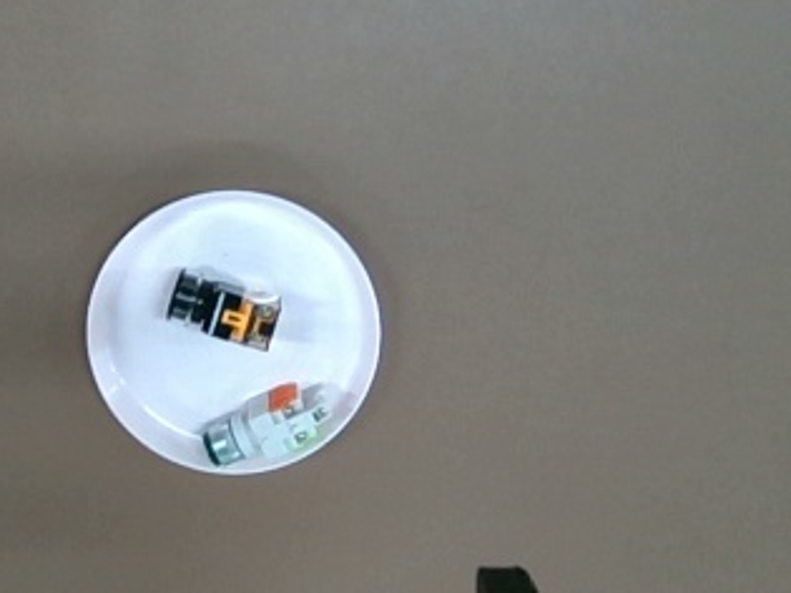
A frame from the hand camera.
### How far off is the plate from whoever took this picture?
~634 mm.

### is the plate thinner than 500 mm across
Yes.

